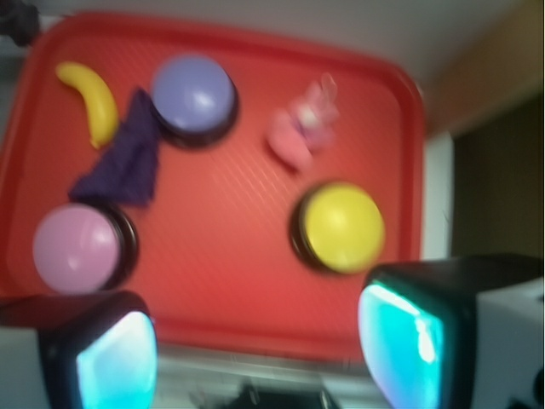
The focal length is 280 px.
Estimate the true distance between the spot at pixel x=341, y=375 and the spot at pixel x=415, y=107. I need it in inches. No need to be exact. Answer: 11 inches
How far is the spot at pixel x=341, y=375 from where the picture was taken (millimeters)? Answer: 250 millimeters
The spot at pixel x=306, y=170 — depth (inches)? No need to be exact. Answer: 11 inches
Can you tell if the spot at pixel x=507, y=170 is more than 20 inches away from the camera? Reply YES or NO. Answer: NO
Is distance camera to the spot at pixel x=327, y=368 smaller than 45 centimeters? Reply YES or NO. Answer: YES
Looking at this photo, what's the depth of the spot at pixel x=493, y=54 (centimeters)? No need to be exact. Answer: 22 centimeters
